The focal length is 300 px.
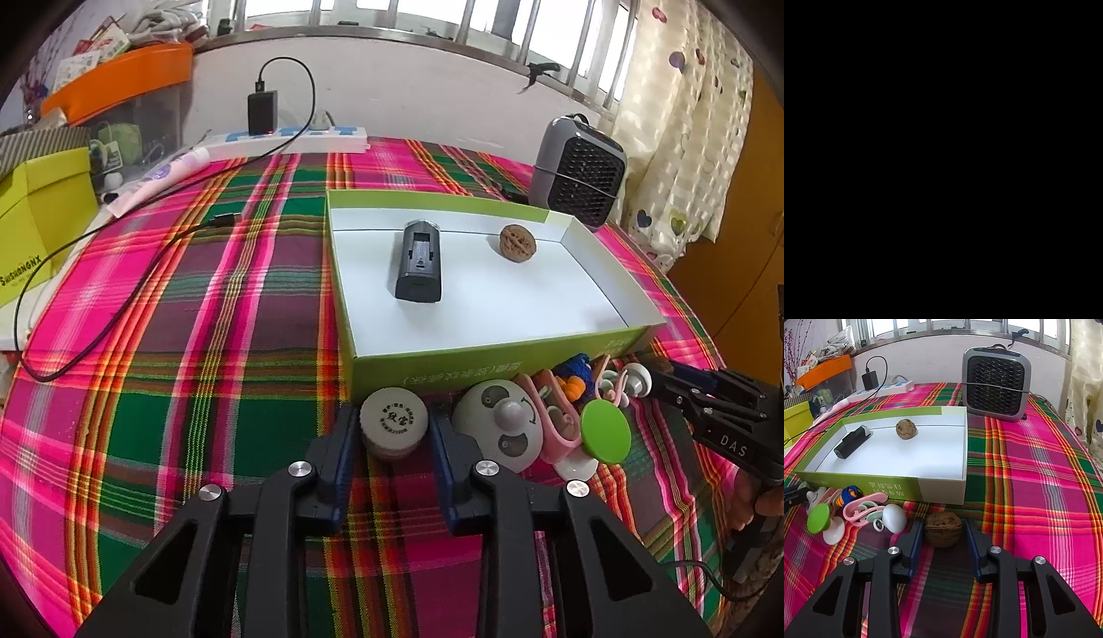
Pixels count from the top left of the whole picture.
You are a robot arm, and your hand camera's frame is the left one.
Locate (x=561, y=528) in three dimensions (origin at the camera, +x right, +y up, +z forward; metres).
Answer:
(0.044, -0.050, 0.057)

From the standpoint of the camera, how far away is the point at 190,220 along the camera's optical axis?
0.702 ft

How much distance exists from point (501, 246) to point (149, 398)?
262mm

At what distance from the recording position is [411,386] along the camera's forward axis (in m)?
0.13

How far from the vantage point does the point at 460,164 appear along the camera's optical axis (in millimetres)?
404

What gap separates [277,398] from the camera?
12.9 centimetres

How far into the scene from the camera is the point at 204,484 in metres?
0.10

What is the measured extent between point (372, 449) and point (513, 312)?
0.13 meters

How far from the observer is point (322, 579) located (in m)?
0.08

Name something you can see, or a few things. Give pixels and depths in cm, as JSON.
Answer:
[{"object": "white power strip", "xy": [339, 142], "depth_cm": 34.6}, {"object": "plaid-covered counter", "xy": [196, 315], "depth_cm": 15.2}, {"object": "black charger", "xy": [263, 111], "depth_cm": 30.3}, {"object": "white panda-faced dome", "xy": [497, 427], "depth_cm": 11.6}, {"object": "green-sided cardboard box", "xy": [495, 361], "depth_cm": 12.8}]

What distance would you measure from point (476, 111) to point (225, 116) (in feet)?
1.63

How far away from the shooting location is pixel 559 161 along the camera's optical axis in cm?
24.9

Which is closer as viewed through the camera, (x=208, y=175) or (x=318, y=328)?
(x=318, y=328)

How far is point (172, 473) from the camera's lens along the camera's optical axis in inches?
3.77

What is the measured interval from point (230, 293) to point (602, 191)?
386mm

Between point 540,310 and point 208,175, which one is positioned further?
point 208,175

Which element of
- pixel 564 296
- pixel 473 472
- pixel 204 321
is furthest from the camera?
pixel 564 296

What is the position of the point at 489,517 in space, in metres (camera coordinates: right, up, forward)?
(0.025, -0.047, 0.064)
